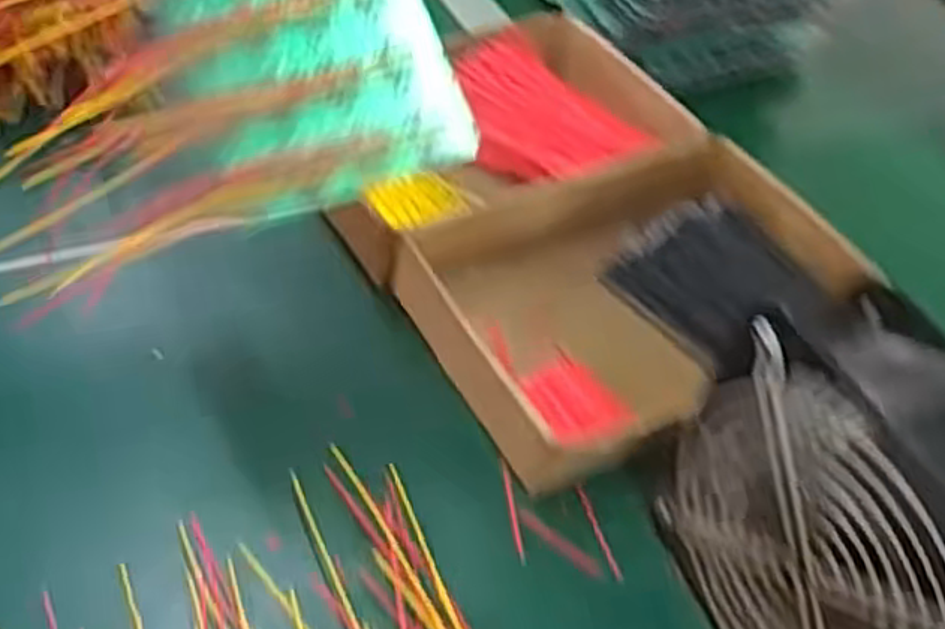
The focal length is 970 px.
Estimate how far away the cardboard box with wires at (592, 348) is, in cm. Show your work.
Opposite edges: (478, 424), (804, 199)
Actual span: about 21.0 cm
Span in pixels = sqrt((804 - 478)^2 + (424 - 199)^2) = 396 px
Depth = focal length * actual span / span in pixels = 970 * 21.0 / 396 = 51.4 cm
